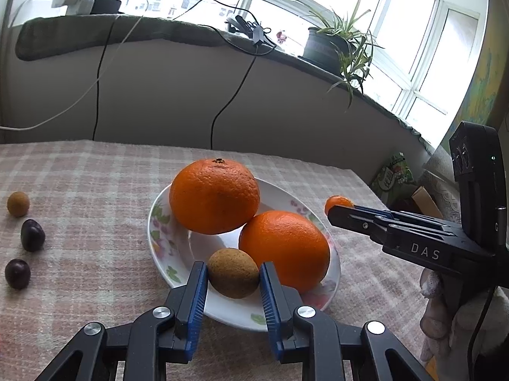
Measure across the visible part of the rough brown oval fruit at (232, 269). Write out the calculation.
Real span ~ 2.7 cm
Edge pixels: (229, 247), (237, 299)
Span in the image = sqrt((237 - 229)**2 + (299 - 247)**2) = 53 px
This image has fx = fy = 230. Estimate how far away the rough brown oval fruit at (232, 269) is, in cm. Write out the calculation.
Depth = focal length * real span / span in the image = 230 * 2.7 / 53 = 11.7 cm
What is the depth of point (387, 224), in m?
0.139
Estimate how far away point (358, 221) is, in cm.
16.7
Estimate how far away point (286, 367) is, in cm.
14.1
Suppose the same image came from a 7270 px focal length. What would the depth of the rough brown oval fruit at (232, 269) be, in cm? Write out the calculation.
Depth = focal length * real span / span in the image = 7270 * 2.7 / 53 = 370.4 cm
